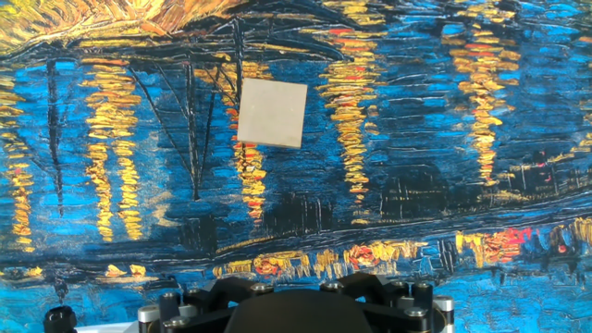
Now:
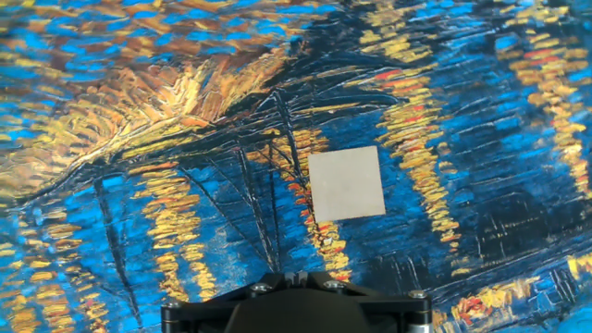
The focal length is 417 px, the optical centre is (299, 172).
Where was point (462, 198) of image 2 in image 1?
[377, 158]
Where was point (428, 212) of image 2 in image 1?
[345, 163]
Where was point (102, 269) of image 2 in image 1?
[36, 142]
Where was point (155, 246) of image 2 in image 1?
[90, 134]
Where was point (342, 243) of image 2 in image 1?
[263, 173]
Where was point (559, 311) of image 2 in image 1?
[436, 276]
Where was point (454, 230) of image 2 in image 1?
[363, 185]
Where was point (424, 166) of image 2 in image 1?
[352, 122]
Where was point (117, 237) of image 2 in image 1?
[57, 117]
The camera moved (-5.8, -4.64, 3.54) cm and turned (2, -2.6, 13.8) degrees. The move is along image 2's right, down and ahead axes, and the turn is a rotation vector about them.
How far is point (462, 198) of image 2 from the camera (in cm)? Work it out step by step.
Match in image 1: (377, 158)
Lens distortion: small
With the camera's turn undone = (377, 158) rotated by (-2, 2.6, -13.8) degrees = (393, 152)
Parallax in x = 393 - 462 = -69 px
Pixels from centre = 393 - 299 = 94 px
Depth = (focal length * move right - pixels from centre * move ahead) / parallax = (417 * (-5.8) - 94 * 3.54) / (-69) = (-2418.6 - 332.76) / (-69) = -2751.36 / (-69) = 39.9 cm
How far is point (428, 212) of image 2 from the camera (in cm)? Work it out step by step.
Match in image 1: (345, 163)
Lens distortion: small
With the camera's turn undone = (345, 163) rotated by (-2, 2.6, -13.8) degrees = (362, 164)
Parallax in x = 362 - 428 = -66 px
Pixels from centre = 362 - 299 = 63 px
Depth = (focal length * move right - pixels from centre * move ahead) / parallax = (417 * (-5.8) - 63 * 3.54) / (-66) = (-2418.6 - 223.02) / (-66) = -2641.62 / (-66) = 40.0 cm
